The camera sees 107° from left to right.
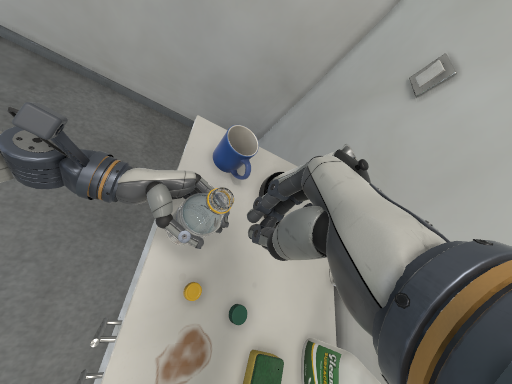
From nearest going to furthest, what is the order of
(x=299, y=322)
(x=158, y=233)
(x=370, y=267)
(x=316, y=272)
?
(x=370, y=267), (x=158, y=233), (x=299, y=322), (x=316, y=272)

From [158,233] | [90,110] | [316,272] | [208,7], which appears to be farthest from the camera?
[90,110]

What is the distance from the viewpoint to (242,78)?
1.066 metres

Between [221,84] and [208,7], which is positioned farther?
[221,84]

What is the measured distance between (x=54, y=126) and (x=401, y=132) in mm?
714

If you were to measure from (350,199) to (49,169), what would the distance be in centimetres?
31.3

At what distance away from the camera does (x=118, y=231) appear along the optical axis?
1013 mm

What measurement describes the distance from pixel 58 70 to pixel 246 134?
1.420 metres

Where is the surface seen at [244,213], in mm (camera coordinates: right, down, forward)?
(-28, 53, 470)

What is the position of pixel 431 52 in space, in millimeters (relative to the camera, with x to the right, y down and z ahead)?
(508, -404, 549)

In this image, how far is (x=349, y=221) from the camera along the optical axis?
80 millimetres

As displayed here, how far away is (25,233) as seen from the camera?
837 mm

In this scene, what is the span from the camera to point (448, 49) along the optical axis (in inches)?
20.17

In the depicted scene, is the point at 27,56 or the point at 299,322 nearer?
the point at 299,322

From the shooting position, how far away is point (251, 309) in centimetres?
40.4

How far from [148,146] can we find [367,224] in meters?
1.415

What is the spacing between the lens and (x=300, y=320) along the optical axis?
45.9cm

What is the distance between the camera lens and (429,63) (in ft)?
1.784

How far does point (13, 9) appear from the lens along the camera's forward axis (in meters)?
0.900

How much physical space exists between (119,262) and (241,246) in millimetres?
889

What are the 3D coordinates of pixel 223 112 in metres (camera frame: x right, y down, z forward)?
(-0.222, -0.544, 1.298)

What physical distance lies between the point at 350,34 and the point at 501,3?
482mm

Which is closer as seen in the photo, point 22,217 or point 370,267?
point 370,267
